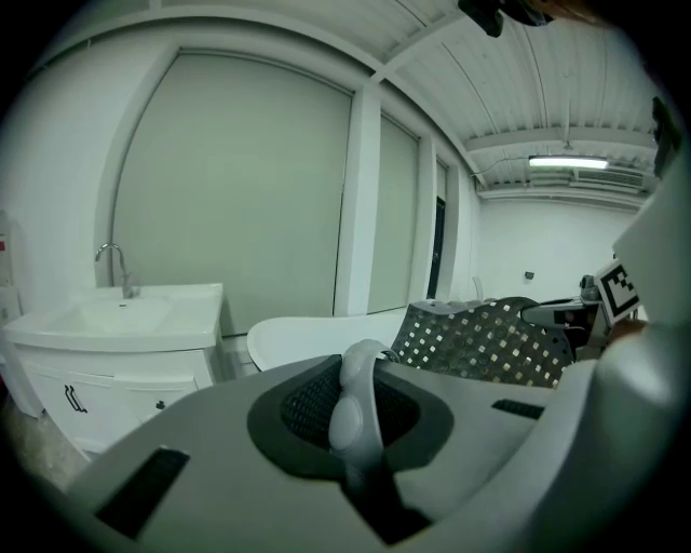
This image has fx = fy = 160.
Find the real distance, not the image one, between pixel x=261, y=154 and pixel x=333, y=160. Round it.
54 centimeters.
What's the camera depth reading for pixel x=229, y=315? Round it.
91 centimeters.
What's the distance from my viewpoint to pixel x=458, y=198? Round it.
212 centimeters.
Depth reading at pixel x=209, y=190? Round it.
72 centimeters.
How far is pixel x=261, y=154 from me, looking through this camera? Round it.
84 centimeters.
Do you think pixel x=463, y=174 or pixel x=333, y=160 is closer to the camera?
Pixel x=333, y=160.
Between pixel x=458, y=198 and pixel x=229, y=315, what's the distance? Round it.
316 centimeters.
